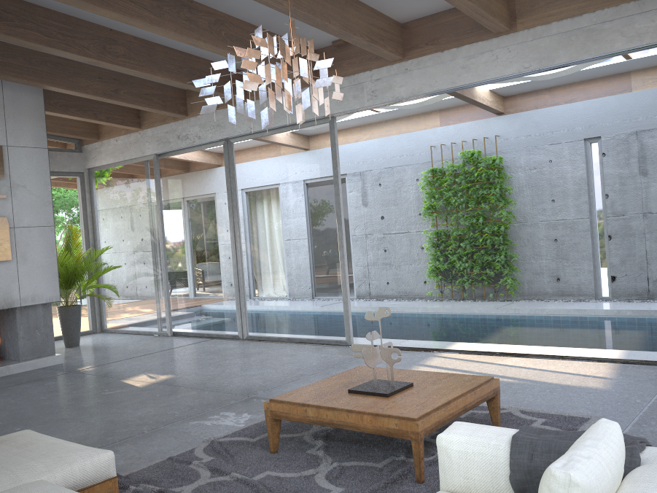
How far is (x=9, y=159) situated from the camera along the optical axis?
7.64 meters

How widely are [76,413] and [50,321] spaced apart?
2977mm

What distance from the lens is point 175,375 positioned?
22.2 ft

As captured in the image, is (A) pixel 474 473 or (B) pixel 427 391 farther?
(B) pixel 427 391

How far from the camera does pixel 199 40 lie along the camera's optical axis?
6159 mm

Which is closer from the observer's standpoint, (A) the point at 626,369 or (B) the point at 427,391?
(B) the point at 427,391

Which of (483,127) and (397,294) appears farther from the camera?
(397,294)

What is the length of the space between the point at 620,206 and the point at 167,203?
6.77 metres

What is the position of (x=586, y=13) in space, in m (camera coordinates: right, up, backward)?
(2.28, 2.05, -5.70)

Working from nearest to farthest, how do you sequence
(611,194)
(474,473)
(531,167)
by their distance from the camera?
(474,473) < (611,194) < (531,167)

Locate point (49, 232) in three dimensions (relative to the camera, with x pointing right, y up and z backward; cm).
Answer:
(-345, 18, -799)

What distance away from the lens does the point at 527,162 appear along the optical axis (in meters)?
10.5

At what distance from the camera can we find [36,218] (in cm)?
787

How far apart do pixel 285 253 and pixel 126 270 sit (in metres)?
3.34

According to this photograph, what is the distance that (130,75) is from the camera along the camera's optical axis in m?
8.30

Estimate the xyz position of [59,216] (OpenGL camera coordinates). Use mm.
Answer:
(-4330, 475, -10381)

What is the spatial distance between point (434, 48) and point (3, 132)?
506 cm

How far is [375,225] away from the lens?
12.4m

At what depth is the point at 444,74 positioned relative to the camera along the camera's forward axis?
6599mm

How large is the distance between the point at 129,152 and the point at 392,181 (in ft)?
15.6

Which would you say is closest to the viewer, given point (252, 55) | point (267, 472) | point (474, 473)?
point (474, 473)

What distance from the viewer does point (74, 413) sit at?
547 cm

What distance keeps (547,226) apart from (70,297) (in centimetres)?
777
